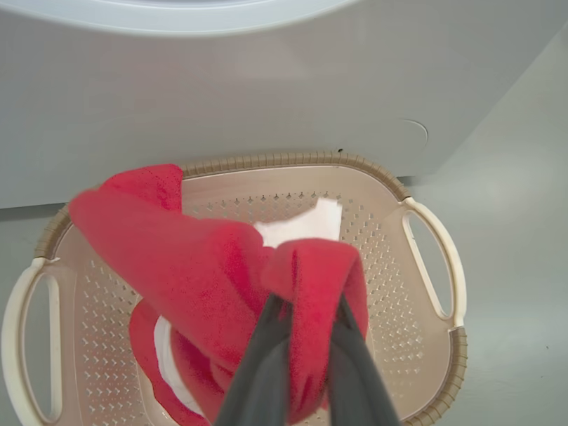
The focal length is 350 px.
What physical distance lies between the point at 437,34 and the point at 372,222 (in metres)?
0.153

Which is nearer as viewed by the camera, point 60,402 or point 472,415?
point 60,402

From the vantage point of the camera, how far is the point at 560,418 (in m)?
0.346

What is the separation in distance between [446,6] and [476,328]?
0.344 metres

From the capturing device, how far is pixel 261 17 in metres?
0.219

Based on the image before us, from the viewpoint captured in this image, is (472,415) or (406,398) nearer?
(406,398)

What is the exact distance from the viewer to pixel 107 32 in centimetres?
20.9

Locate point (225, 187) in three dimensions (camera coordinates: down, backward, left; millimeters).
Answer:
(-20, -290, 48)

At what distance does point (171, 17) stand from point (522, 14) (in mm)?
246

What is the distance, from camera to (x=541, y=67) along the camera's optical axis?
66.6cm

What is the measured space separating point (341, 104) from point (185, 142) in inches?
5.42

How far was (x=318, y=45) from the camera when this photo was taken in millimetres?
234

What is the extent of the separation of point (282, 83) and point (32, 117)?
0.179m

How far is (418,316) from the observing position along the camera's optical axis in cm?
24.9

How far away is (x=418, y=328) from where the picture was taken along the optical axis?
0.247 meters

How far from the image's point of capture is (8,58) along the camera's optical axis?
0.690ft

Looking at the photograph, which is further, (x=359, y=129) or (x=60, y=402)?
(x=359, y=129)

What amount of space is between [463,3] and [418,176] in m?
0.287

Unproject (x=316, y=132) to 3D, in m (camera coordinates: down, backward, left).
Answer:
(-0.074, -0.322, -0.031)

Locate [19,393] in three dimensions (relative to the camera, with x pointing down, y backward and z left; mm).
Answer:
(105, -204, 153)

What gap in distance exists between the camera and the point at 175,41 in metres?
0.219
